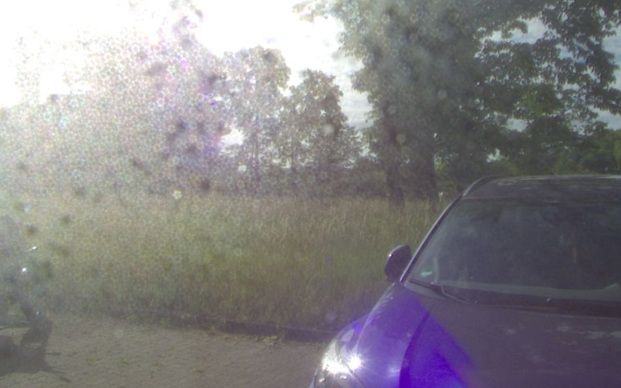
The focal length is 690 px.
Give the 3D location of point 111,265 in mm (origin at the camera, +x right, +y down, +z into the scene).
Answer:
(-2613, 898, 8863)

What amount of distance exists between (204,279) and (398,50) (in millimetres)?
14367

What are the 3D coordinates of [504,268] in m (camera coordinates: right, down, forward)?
(1.18, 0.43, 4.27)

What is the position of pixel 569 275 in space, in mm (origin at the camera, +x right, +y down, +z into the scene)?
(1740, 532, 4728)

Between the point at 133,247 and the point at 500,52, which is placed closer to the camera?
the point at 133,247

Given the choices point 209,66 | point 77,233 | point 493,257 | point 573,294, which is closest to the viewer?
point 573,294

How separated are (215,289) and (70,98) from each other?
66.7 meters

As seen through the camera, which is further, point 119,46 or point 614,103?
point 119,46

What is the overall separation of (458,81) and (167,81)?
40.2 meters

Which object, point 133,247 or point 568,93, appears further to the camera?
point 568,93

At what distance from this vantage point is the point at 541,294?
4.09m

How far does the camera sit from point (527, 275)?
4.16m

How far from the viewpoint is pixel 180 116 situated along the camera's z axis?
186 feet

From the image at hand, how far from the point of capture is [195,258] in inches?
329

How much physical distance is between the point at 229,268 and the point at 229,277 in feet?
0.62

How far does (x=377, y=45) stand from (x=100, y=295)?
49.0 ft

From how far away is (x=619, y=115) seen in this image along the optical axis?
27.2 metres

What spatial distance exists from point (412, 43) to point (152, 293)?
1546 cm

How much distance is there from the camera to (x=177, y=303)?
7909 mm

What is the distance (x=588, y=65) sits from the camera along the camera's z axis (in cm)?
2675

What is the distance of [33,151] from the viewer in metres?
56.3

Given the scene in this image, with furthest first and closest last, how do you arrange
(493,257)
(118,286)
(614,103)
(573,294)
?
(614,103) → (118,286) → (493,257) → (573,294)

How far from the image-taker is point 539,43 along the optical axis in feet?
90.4
